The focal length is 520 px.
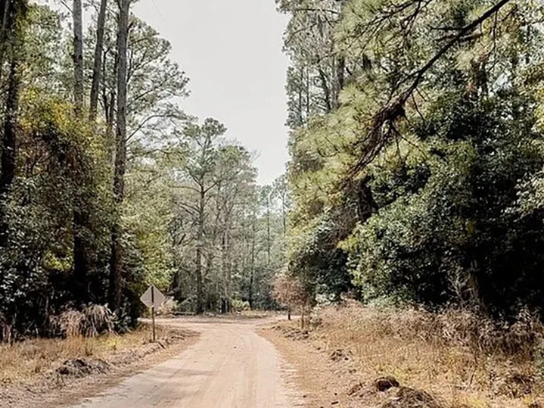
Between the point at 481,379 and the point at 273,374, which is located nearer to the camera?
the point at 481,379

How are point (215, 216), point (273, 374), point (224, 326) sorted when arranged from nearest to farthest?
point (273, 374) < point (224, 326) < point (215, 216)

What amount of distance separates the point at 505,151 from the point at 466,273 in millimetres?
2864

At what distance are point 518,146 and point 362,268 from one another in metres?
4.89

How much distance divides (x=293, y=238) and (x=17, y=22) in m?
12.5

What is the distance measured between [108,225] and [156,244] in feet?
19.5

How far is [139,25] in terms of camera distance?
23500 mm

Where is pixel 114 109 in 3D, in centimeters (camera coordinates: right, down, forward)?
(-745, -447, 2425)

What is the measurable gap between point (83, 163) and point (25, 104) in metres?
2.16

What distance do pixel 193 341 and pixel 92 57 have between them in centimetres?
1367

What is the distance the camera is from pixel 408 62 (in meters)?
6.01

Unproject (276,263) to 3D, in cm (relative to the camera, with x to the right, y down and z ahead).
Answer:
(43, 586, 5054)

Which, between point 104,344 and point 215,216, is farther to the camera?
point 215,216

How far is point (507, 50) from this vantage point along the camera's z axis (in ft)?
20.0

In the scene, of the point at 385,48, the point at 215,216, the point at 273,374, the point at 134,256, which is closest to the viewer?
the point at 385,48

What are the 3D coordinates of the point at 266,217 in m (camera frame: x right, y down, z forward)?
(-0.63, 1.58, 59.62)

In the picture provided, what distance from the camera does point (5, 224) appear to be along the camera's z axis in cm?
1267

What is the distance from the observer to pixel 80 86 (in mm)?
15436

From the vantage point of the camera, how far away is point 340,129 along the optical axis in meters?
6.27

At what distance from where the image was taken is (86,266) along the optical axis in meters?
15.8

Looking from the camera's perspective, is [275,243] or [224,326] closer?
[224,326]

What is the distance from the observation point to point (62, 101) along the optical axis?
14430mm

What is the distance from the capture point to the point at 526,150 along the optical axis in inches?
441
